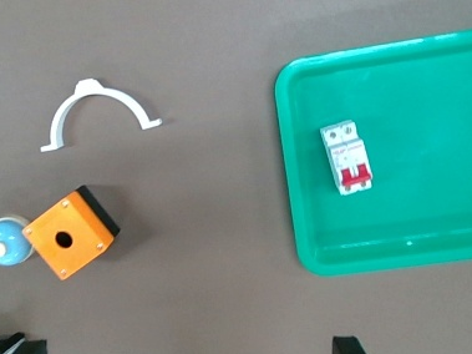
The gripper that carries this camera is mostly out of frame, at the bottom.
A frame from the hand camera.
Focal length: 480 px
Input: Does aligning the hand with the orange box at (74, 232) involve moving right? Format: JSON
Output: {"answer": false}
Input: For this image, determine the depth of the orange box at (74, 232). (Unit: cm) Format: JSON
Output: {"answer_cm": 56.2}
